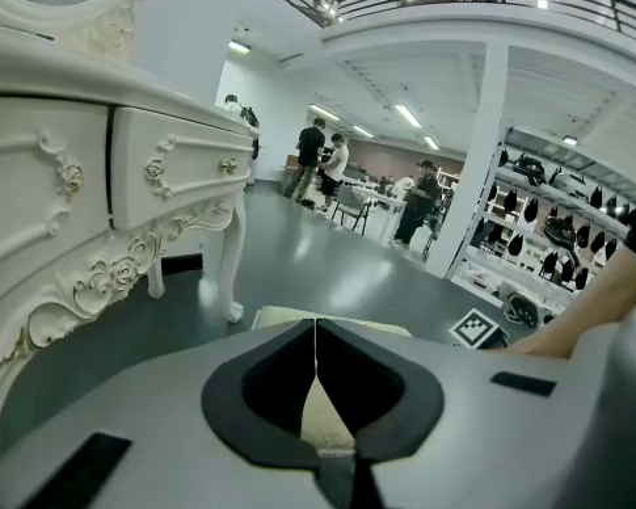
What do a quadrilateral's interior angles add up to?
They add up to 360 degrees.
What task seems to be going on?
Possibly moving a gripper near a dresser
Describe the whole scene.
A dark gripper with its jaws together is in the foreground, beside an ornate white piece of furniture with drawers and carved flowers. Behind it is a large room with a grey floor, where several people stand near tables and chairs. On the right, white shelves hold many dark objects, and part of someone's arm is visible.
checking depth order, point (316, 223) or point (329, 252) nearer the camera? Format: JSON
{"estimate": "point (329, 252)"}
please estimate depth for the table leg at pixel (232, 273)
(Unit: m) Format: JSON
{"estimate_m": 0.70}
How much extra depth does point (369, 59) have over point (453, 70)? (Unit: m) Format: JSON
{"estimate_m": 0.52}
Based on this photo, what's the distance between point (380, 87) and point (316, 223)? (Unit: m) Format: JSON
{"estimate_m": 3.35}
